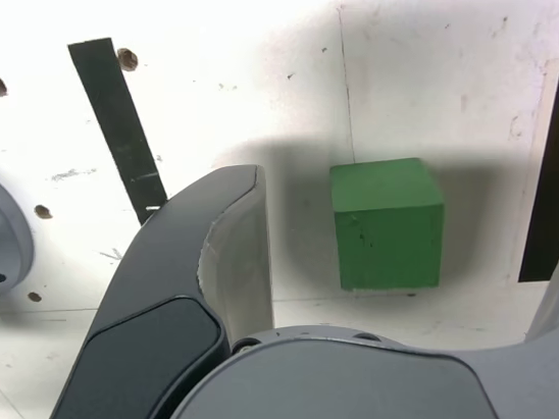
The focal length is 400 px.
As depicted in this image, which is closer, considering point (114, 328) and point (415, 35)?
point (114, 328)

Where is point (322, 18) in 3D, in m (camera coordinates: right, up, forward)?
(0.016, 0.072, 0.149)

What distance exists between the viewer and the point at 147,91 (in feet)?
0.551

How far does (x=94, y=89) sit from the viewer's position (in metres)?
0.169

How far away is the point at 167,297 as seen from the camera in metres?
0.074

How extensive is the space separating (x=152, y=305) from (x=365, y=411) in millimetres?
41

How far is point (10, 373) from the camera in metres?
0.290

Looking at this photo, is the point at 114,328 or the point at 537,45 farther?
the point at 537,45

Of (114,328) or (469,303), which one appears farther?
(469,303)

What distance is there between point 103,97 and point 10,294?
0.156 meters

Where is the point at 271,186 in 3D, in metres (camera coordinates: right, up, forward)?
(-0.004, 0.011, 0.189)

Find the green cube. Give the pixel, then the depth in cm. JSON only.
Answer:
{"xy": [388, 222], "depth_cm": 14.9}

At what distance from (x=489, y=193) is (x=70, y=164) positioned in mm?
198

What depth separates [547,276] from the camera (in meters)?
0.207

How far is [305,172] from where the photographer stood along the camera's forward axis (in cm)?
18.4

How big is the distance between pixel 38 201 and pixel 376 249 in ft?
0.565

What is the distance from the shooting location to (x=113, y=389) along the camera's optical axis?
0.060 metres

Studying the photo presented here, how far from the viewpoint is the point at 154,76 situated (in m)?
0.164
